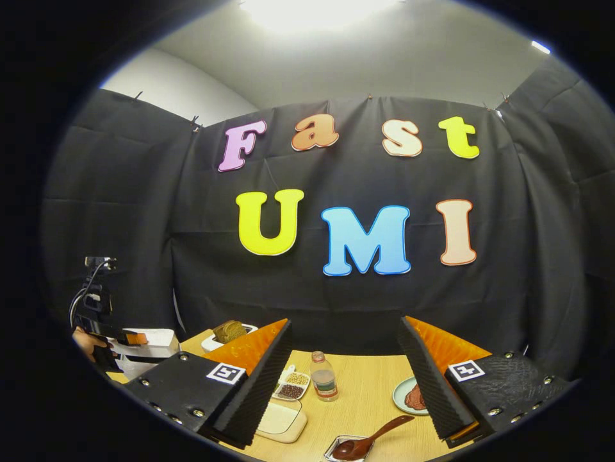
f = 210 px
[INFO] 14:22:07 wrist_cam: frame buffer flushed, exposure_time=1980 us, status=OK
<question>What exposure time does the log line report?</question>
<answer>1980 us</answer>
<question>Kindly provide the distance between the bottle seen at (322,377) and the point at (244,285). Tell me briefly.</question>
<answer>~608 mm</answer>
<question>Of the bottle seen at (322,377) and the point at (195,278), which sits deeper in the scene? Answer in a sentence.</question>
<answer>The point at (195,278) is more distant.</answer>
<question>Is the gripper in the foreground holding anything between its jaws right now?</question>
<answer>No, its jaws are open and nothing is held between them.</answer>
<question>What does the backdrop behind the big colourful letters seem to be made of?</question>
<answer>It looks like dark fabric, hung up with visible creases.</answer>
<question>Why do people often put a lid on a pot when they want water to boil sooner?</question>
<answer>The lid traps heat and steam, so less energy escapes and the water heats up faster.</answer>
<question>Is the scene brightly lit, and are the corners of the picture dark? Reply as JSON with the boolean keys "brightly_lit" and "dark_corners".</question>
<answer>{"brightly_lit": true, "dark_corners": true}</answer>
